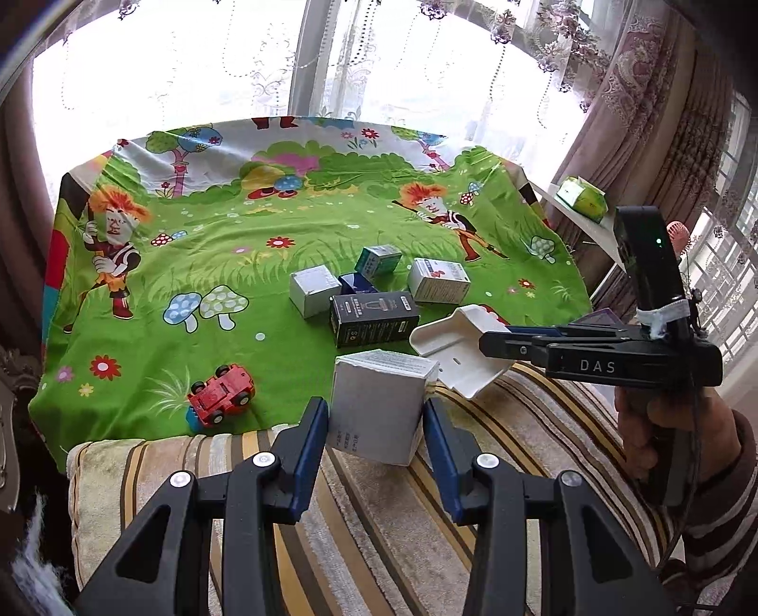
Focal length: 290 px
Given a 3.1 centimetres finger opening, is the silver box located at (315, 289) narrow enough?

no

In the wrist camera image, does the small dark blue box located at (356, 283) need to be moved right or left to be at the green cartoon cloth located at (213, 266)?

left

Which horizontal direction does the green cartoon cloth located at (213, 266) take toward the striped cushion located at (433, 521) in this image, right or left?

right

Horizontally in the photo, is the path from the small dark blue box located at (356, 283) to the red toy car located at (221, 394) to the right or to the left?

left

If the white medicine box located at (379, 405) stays put, which way does the green cartoon cloth located at (213, 266) go to reach it, right or left?

right

In the wrist camera image, does the red toy car located at (221, 394) need to be moved right or left to be at the green-white box located at (379, 259)?

right

Would carrying the green-white box located at (379, 259) to the red toy car located at (221, 394) move it farther from the camera or closer to the camera?

closer

